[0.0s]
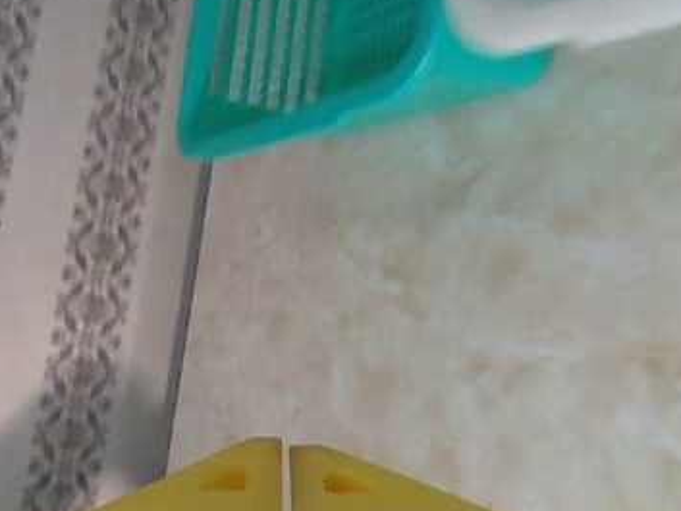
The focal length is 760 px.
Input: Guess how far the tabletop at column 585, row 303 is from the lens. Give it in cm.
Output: 34.8 cm.
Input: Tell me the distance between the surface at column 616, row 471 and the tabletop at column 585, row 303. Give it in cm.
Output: 7.0 cm.
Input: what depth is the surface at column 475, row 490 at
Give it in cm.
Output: 38.6 cm.
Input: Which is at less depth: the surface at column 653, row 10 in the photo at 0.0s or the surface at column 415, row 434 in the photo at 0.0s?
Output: The surface at column 653, row 10 in the photo at 0.0s.
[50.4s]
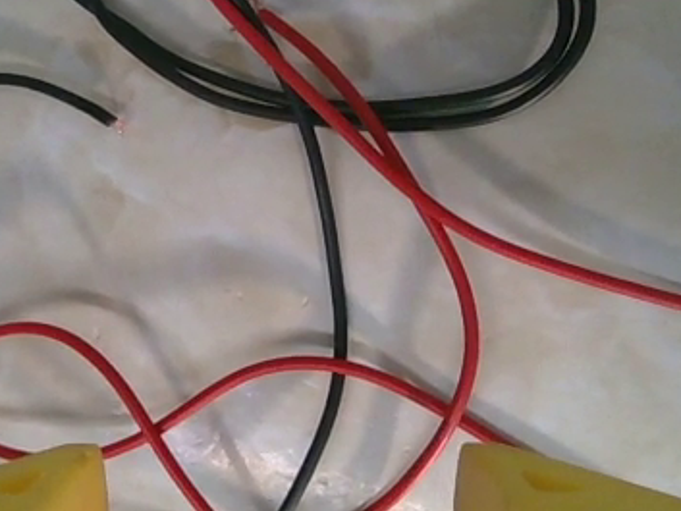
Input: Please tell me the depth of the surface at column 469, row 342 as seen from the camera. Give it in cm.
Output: 17.0 cm.
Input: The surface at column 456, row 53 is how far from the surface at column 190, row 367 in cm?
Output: 10.0 cm.
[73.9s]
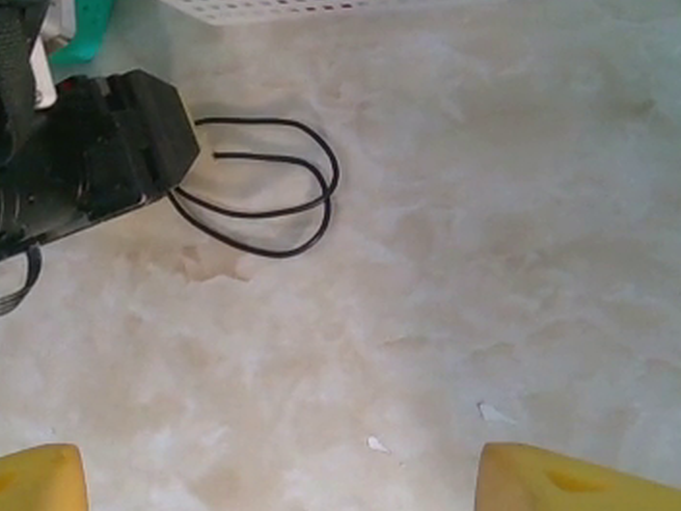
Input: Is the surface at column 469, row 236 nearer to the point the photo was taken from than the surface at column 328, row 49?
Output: Yes.
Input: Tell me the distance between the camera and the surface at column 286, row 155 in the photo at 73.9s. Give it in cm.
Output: 40.6 cm.
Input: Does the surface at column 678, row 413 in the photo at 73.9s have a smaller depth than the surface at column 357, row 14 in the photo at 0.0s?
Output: Yes.
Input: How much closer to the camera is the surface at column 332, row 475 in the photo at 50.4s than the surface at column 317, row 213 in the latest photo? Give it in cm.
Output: 20.2 cm.
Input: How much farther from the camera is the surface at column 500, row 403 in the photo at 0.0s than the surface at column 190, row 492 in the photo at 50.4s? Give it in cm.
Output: 19.0 cm.
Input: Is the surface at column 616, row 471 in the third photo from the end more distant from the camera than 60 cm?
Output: No.
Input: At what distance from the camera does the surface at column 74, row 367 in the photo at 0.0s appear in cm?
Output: 71.4 cm.
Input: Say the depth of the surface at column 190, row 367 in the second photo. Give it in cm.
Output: 19.2 cm.
